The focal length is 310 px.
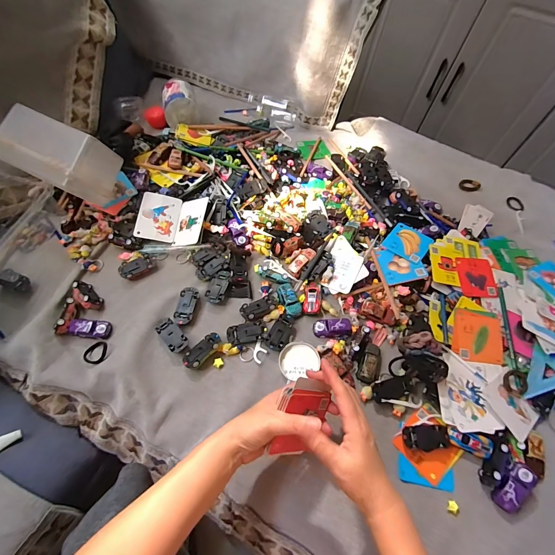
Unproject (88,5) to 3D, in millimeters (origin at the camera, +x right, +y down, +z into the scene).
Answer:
(-421, -605, 681)

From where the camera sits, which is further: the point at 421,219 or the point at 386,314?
the point at 421,219

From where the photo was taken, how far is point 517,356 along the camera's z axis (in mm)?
514

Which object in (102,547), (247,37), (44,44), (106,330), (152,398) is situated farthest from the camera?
(247,37)

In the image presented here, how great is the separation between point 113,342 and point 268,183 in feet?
1.40

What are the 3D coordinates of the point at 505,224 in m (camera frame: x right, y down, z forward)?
(0.502, -0.116, 0.674)

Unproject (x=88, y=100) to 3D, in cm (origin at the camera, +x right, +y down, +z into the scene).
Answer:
(-43.4, -40.7, 70.3)

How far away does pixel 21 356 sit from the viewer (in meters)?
0.48

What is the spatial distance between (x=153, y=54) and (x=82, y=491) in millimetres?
1061

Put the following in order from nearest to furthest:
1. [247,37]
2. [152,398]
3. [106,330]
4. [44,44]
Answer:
[152,398], [106,330], [44,44], [247,37]

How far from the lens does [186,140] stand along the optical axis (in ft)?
2.33

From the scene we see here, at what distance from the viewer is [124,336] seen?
500 mm

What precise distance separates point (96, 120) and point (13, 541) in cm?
77.6

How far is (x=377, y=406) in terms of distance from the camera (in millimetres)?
461

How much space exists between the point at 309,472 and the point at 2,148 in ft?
2.35

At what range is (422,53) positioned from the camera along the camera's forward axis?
1088 mm

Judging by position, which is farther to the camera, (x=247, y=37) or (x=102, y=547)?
(x=247, y=37)

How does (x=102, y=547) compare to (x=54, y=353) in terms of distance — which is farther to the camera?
(x=54, y=353)

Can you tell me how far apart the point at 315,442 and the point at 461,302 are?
1.221 ft

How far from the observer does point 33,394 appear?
1.542 ft

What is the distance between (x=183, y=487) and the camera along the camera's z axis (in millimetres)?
325

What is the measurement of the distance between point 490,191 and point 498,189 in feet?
0.08

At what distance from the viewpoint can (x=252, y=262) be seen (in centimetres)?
58.1
